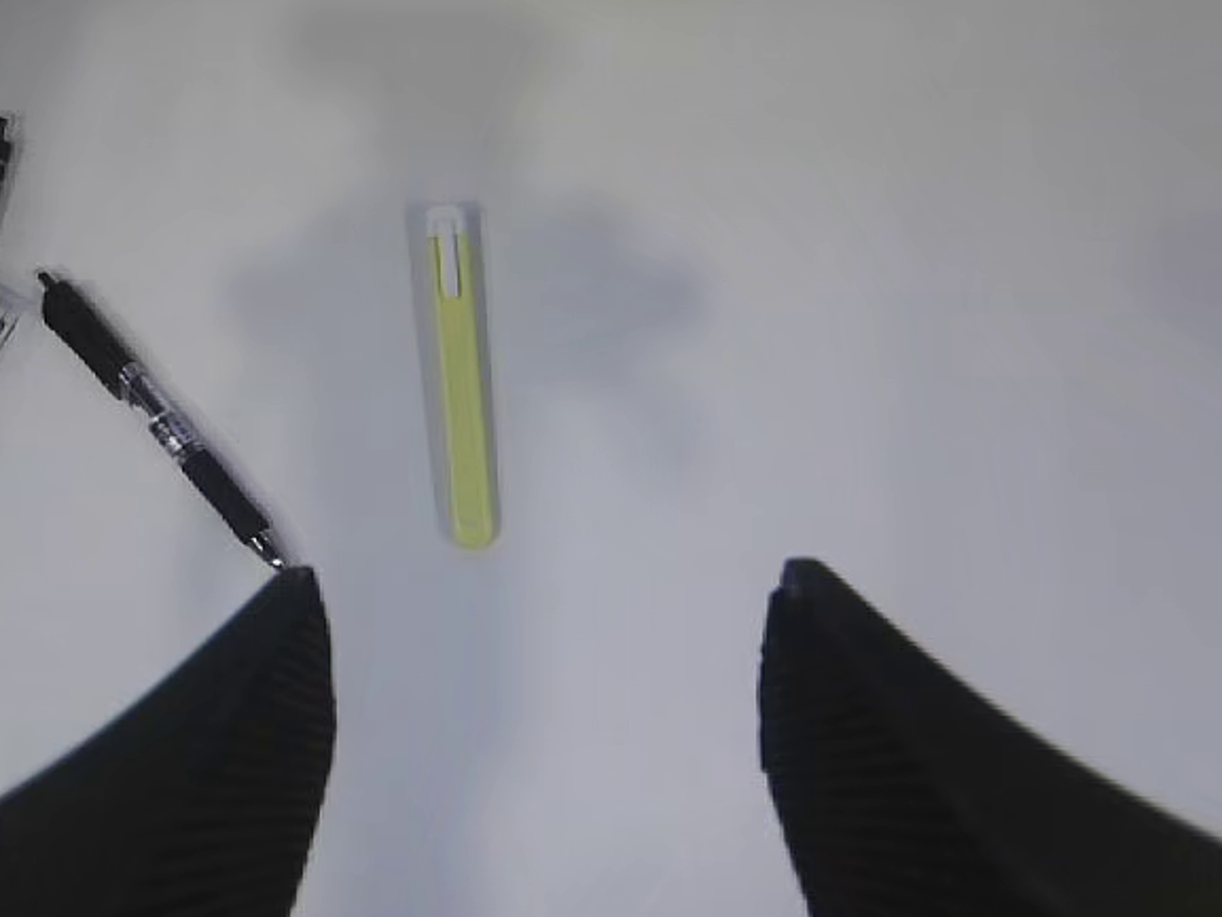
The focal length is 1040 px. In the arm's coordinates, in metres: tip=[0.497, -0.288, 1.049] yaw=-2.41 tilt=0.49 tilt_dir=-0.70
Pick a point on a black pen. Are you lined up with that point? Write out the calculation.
Black pen: at (66, 310)
Spot straight below the gripper: (577, 480)
Gap right in the picture ≈ -0.191 m
Gap up in the picture ≈ 0.065 m
Picture right, in the arm's axes = (cos(yaw), sin(yaw)) = (cos(-2.41), sin(-2.41)) = (-0.744, -0.668)
Picture up, in the arm's axes = (-sin(yaw), cos(yaw)) = (0.668, -0.744)
Move = gap right × picture right + gap up × picture up = -0.191 × (-0.744, -0.668) + 0.065 × (0.668, -0.744) = (0.186, 0.079) m
New position = tip + move = (0.497, -0.288) + (0.186, 0.079) = (0.683, -0.209) m
Distance to move = √(0.186² + 0.079²) = 0.202 m
Lined up (within 0.02 m)? 0.202 ≥ 0.02, so no
